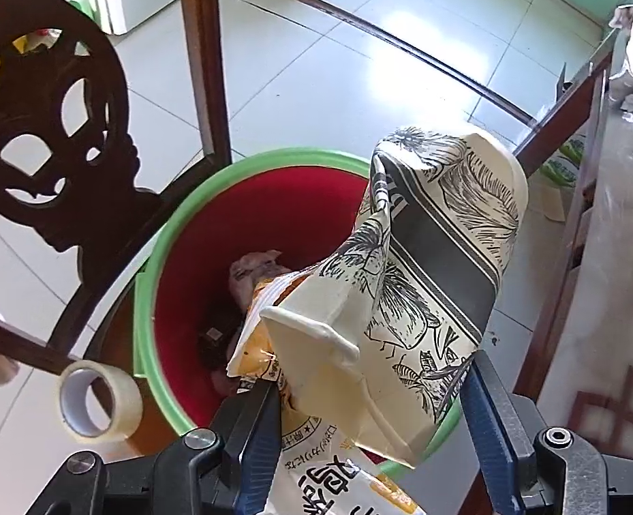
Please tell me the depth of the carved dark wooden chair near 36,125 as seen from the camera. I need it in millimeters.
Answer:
Around 267 millimeters.
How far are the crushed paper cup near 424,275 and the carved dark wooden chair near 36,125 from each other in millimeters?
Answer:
Around 322 millimeters.
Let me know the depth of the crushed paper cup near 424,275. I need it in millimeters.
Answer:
Around 97 millimeters.
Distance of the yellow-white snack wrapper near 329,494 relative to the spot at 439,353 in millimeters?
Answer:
Around 48 millimeters.
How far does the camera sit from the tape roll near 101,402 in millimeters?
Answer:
Around 457 millimeters.
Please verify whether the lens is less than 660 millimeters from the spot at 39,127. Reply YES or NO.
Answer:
YES.
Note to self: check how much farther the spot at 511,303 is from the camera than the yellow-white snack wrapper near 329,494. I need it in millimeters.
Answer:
Around 936 millimeters.
